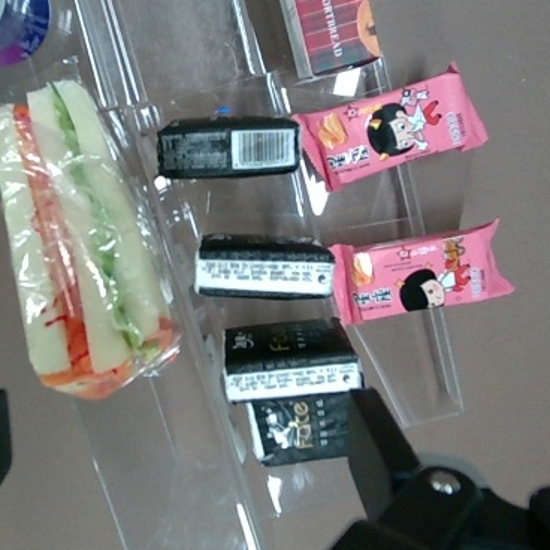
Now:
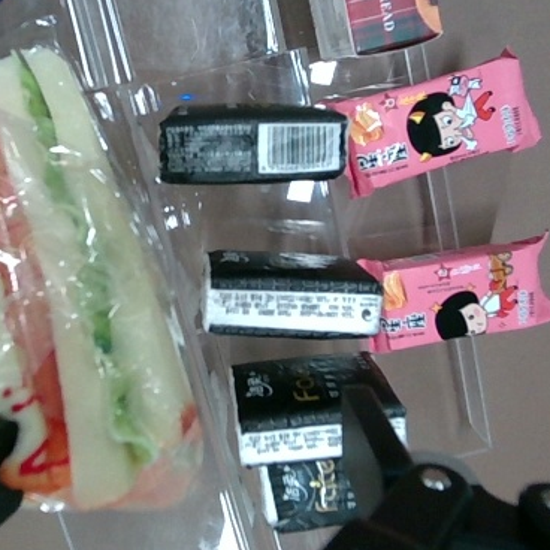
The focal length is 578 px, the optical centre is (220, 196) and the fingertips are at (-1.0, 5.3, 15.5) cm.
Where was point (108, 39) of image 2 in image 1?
[120, 69]
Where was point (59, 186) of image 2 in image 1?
[80, 175]
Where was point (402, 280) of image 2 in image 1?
[369, 260]
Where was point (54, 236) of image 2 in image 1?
[77, 208]
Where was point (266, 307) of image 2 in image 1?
[243, 273]
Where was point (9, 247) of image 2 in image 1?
[46, 217]
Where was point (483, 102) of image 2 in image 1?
[431, 110]
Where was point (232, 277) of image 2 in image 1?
[215, 250]
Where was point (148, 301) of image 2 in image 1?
[139, 248]
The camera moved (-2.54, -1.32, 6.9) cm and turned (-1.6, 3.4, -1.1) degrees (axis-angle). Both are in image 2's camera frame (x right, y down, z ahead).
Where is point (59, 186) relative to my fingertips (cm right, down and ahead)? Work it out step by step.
Same point in image 1: (80, 175)
Lens distortion: small
With the camera's turn undone = (80, 175) rotated by (1.6, -3.4, 1.1) degrees = (43, 155)
Parallax in y = 155 - 186 = -31 px
Pixels from centre = 155 - 196 = -41 px
Depth = (focal length * move down - pixels from centre * move ahead) / parallax = (578 * (-1.32) - (-41) * 6.9) / (-31) = (-762.96 - (-282.9)) / (-31) = -480.06 / (-31) = 15.5 cm
Right of the camera = (x - centre x) * depth / focal length = (59 - 220) * 15.5 / 578 = -4.3 cm
Down from the camera = (y - centre y) * depth / focal length = (186 - 196) * 15.5 / 578 = -0.3 cm
Offset = (right, down, depth) - fingertips = (-4.3, -0.3, 15.5) - (-1.0, 5.3, 15.5) = (-3.3, -5.6, 0.0) cm
Between the fingers? no
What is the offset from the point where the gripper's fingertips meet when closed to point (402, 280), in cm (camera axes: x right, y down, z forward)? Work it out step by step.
Same point in image 1: (369, 260)
Lens distortion: small
With the camera's turn undone = (369, 260) rotated by (1.6, -3.4, 1.1) degrees = (332, 245)
Parallax in x = 332 - 402 = -70 px
Pixels from centre = 332 - 220 = 112 px
Depth = (focal length * move right - pixels from centre * move ahead) / parallax = (578 * (-2.54) - 112 * 6.9) / (-70) = (-1468.12 - 772.8) / (-70) = -2240.92 / (-70) = 32.0 cm
Right of the camera = (x - centre x) * depth / focal length = (402 - 220) * 32.0 / 578 = 10.1 cm
Down from the camera = (y - centre y) * depth / focal length = (280 - 196) * 32.0 / 578 = 4.7 cm
Offset = (right, down, depth) - fingertips = (10.1, 4.7, 32.0) - (-1.0, 5.3, 15.5) = (11.1, -0.6, 16.5) cm
Between the fingers? no
